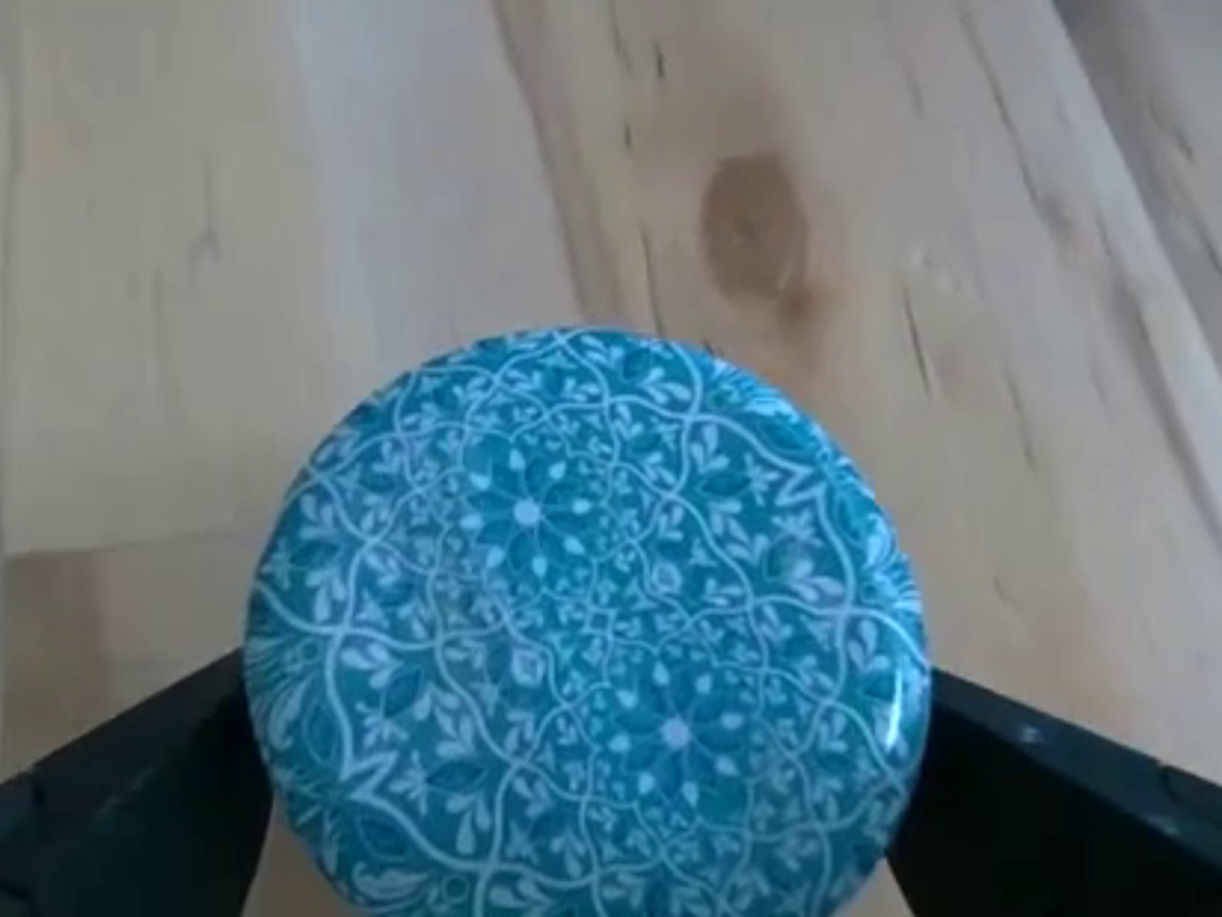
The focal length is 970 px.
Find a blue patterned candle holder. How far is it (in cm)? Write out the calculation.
Pixel: (585, 639)
Opposite edges: (247, 667), (926, 667)
Span in the image = 926 − 247 = 679 px
Real span ≈ 5.4 cm
Distance from the camera = focal length × real span ÷ span in the image = 970 × 5.4 ÷ 679 = 7.7 cm
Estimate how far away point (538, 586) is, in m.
0.077
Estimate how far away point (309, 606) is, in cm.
7.7
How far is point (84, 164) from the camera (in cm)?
14.3
